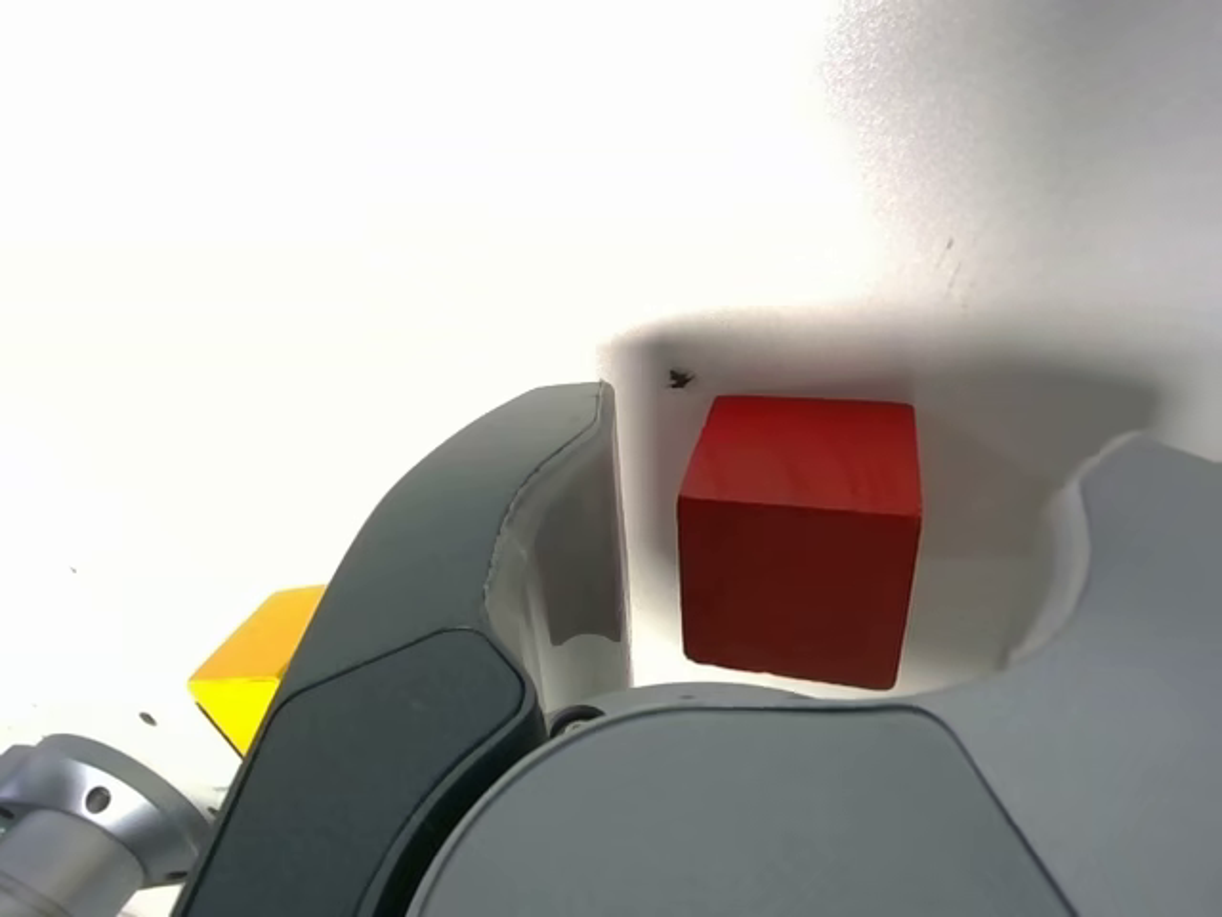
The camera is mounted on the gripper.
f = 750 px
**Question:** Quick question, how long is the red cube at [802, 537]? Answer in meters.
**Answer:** 0.055 meters

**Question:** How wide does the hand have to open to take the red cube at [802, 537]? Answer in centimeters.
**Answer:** 3.8 centimeters

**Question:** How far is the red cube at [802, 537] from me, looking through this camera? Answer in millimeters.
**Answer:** 121 millimeters

